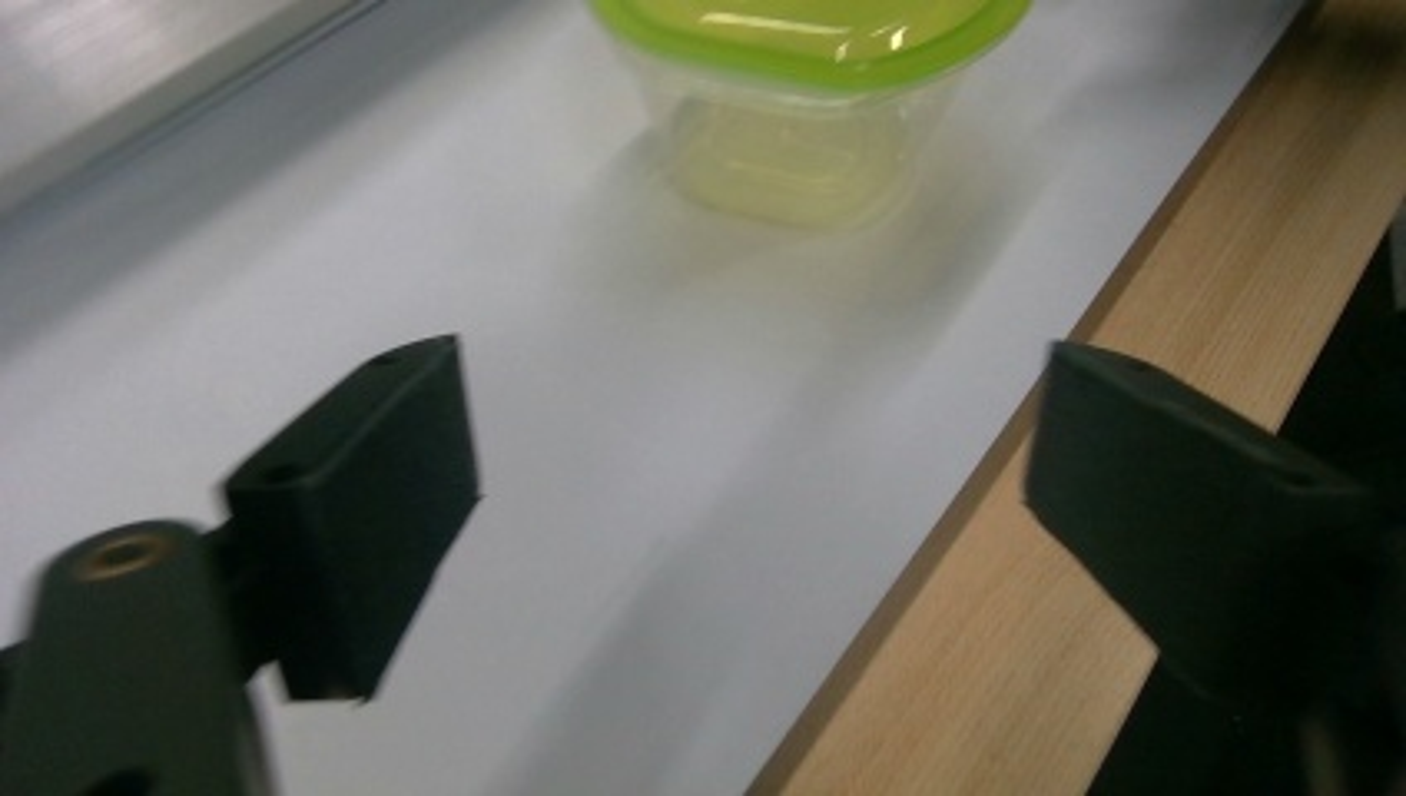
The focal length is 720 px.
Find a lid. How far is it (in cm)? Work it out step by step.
Location: (850, 44)
Edge pixels: (638, 44), (993, 44)
Size in the image = 993 - 638 = 355 px
Physical size ≈ 7.3 cm
Distance from the camera = focal length * physical size / size in the image = 720 * 7.3 / 355 = 14.8 cm
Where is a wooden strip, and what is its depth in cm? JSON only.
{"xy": [973, 701], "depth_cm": 15.3}
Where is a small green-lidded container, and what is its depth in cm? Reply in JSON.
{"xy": [797, 87], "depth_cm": 14.5}
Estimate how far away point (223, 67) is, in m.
0.224
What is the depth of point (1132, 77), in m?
0.227
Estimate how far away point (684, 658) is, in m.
0.149
